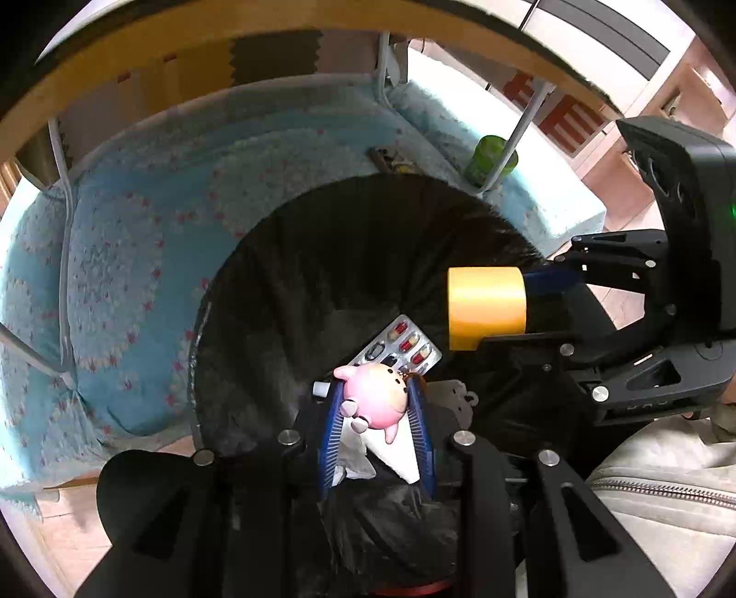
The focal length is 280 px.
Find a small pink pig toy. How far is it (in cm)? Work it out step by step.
Location: (374, 393)
Opposite edges: (368, 363), (374, 429)
Apparent span = √((374 - 368)² + (429 - 363)²) = 66 px
True span ≈ 2.7 cm
Distance from the camera = focal length · true span / apparent span = 280 · 2.7 / 66 = 11.5 cm
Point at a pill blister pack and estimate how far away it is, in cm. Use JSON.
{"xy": [402, 345], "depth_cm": 26.8}
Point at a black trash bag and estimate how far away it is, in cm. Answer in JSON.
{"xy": [353, 254], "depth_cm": 17.6}
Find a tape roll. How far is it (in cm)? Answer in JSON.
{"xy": [486, 300], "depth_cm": 13.3}
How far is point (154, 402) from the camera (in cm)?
21.4
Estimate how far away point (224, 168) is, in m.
0.30
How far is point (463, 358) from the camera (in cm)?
25.6
